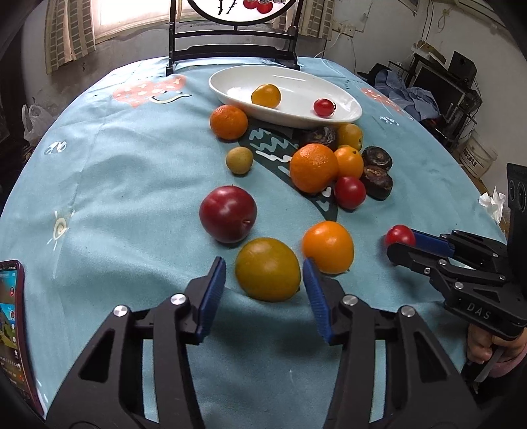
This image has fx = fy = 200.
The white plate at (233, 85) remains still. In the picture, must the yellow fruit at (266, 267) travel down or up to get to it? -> up
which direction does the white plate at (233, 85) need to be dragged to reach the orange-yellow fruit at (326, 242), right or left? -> right
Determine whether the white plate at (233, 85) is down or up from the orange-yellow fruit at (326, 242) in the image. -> up
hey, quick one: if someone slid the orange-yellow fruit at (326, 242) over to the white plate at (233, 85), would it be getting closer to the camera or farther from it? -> farther
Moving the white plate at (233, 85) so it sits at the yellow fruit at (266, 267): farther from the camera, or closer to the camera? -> closer
